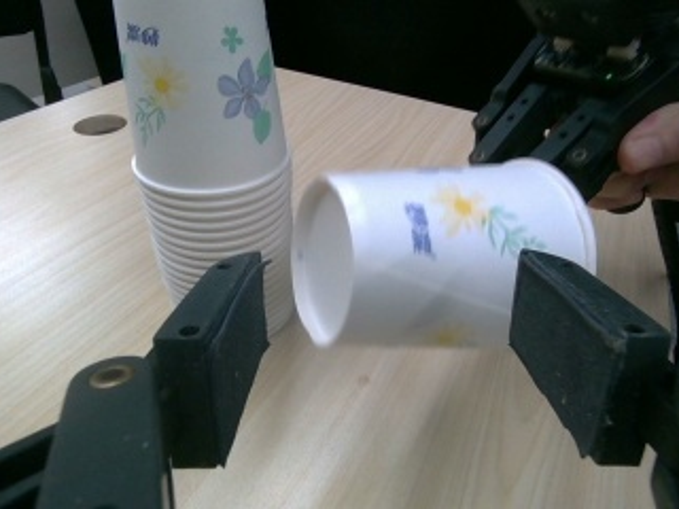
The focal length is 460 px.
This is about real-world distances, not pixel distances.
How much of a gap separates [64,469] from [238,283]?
43mm

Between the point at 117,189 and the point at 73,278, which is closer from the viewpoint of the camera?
the point at 73,278

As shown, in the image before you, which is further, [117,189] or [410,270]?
[117,189]

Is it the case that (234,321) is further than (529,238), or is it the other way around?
(529,238)

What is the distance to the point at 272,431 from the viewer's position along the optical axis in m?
0.22

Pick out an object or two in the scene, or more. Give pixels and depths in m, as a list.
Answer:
- single cup [438,255]: 0.147 m

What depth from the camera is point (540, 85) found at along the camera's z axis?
0.688ft

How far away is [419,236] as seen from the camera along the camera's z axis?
0.15 meters

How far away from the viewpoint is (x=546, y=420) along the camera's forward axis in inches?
9.01

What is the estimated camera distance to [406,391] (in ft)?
0.79

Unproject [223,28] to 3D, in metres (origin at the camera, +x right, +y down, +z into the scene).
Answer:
(-0.041, -0.081, 0.164)

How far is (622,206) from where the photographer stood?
0.25 m

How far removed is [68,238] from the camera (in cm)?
32.4

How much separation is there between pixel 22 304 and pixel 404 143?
0.35 meters

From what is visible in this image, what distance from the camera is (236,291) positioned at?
8.7 centimetres

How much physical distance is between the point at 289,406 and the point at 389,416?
50 millimetres

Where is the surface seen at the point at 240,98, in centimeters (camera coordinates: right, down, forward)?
(-3.8, -6.0, 17.9)

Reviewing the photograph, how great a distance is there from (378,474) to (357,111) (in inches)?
16.17
